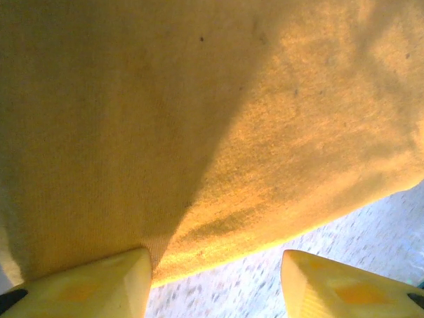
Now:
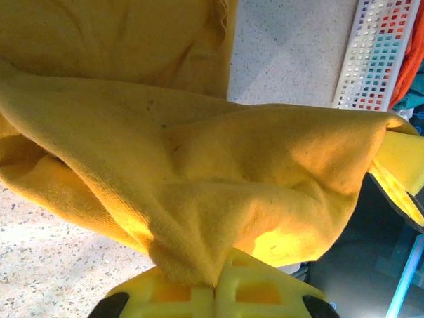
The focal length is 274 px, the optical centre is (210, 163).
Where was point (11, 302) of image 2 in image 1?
out of view
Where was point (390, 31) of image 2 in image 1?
out of view
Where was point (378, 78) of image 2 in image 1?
out of view
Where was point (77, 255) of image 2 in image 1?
[258, 283]
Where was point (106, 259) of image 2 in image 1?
hidden
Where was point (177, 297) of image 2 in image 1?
on the gripper
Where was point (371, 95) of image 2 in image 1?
out of view
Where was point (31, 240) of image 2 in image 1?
[201, 274]
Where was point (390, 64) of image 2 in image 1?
out of view
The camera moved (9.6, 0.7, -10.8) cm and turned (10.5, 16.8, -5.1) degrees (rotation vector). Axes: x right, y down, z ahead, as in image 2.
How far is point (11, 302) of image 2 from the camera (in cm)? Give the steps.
In image 1: out of view, so can't triangulate
Depth by eye ≈ 21.0 cm
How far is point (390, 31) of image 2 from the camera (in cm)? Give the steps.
In image 1: out of view, so can't triangulate
Depth by eye ≈ 45.1 cm
